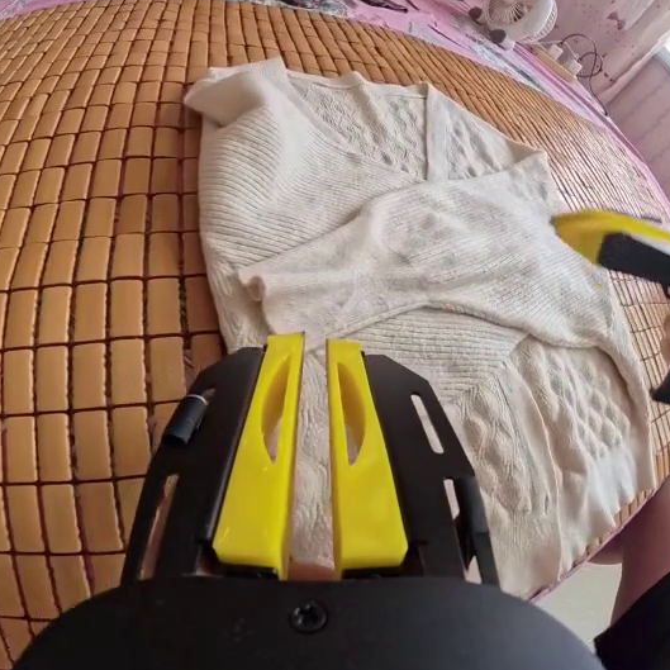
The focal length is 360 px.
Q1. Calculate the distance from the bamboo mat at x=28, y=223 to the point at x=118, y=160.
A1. In the real scene, the bamboo mat at x=28, y=223 and the point at x=118, y=160 are separated by 4.1 inches, point to point.

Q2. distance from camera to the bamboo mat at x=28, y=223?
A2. The camera sees the bamboo mat at x=28, y=223 at a depth of 9.2 inches.

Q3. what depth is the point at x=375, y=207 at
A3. The image puts the point at x=375, y=207 at a depth of 13.7 inches.

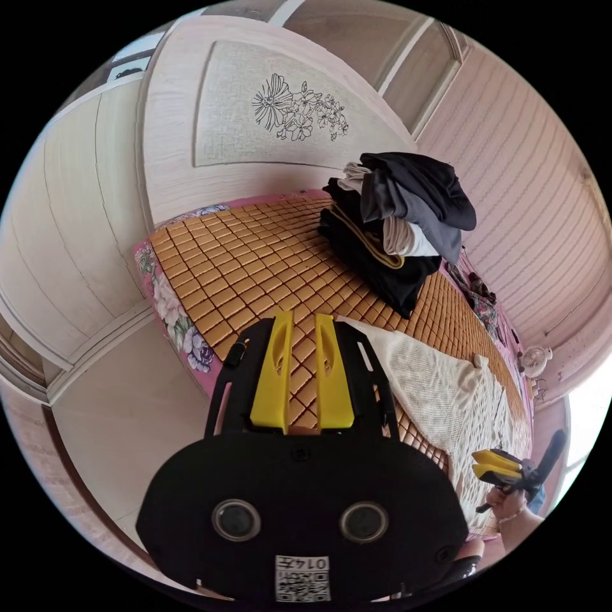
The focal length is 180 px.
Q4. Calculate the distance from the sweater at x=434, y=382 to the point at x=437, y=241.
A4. In the real scene, the sweater at x=434, y=382 and the point at x=437, y=241 are separated by 13.4 inches, point to point.

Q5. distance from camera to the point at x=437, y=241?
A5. The camera sees the point at x=437, y=241 at a depth of 12.9 inches.

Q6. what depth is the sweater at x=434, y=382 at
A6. The image puts the sweater at x=434, y=382 at a depth of 14.4 inches.

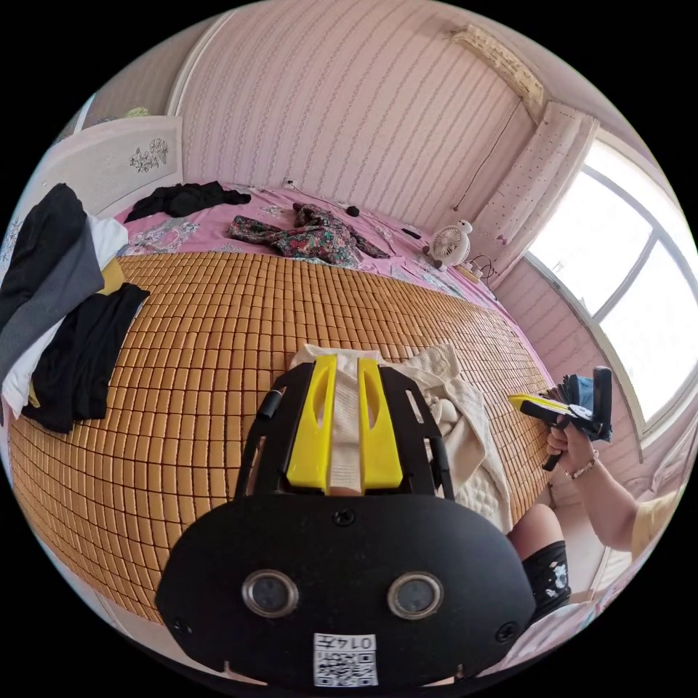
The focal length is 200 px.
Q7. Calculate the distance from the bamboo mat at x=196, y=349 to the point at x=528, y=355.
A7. In the real scene, the bamboo mat at x=196, y=349 and the point at x=528, y=355 are separated by 63.0 inches, point to point.

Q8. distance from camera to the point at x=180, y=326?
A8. The camera sees the point at x=180, y=326 at a depth of 14.7 inches.

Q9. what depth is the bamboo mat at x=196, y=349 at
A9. The image puts the bamboo mat at x=196, y=349 at a depth of 14.2 inches.

